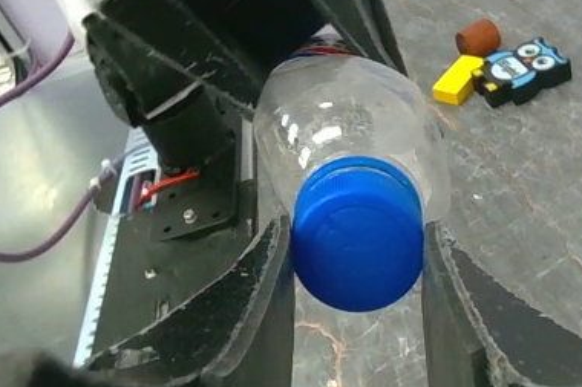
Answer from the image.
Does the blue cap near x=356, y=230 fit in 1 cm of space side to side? No.
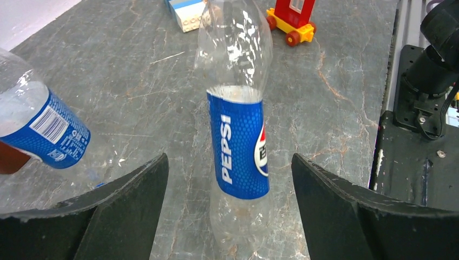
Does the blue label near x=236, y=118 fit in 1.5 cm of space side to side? No.
